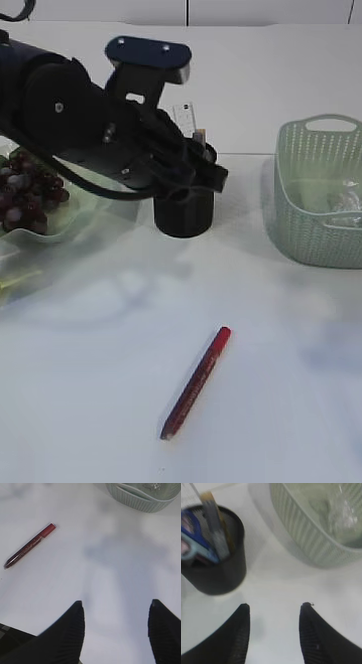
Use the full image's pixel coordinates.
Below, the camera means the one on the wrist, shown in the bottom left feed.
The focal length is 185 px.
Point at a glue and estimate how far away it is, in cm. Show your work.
Pixel: (30, 546)
Edge pixels: (4, 567), (54, 524)
Apparent size = sqrt((54 - 4)^2 + (567 - 524)^2) = 66 px
Real size: about 13.0 cm
Depth = focal length * real size / apparent size = 185 * 13.0 / 66 = 36.4 cm
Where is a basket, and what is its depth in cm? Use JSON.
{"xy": [141, 500], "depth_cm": 33.7}
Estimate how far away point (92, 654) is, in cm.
37.1
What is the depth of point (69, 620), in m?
0.090
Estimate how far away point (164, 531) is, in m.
0.407
